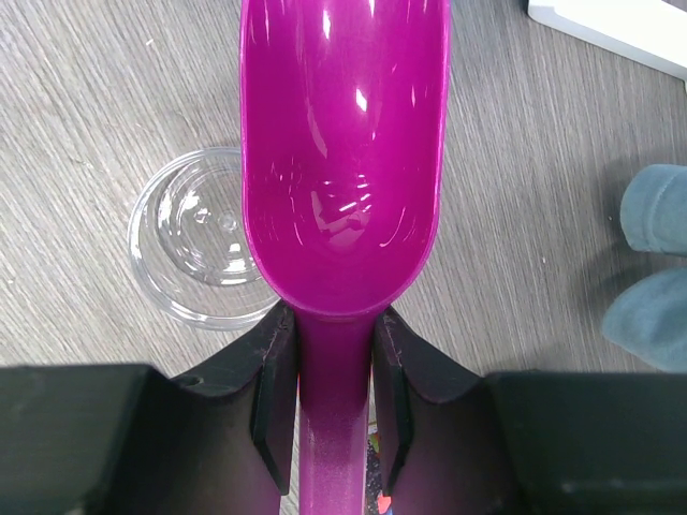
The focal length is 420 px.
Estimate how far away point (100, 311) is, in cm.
23.5
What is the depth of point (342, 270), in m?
0.122
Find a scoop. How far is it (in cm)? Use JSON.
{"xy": [345, 77], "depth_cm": 11.1}
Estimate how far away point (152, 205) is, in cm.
22.9
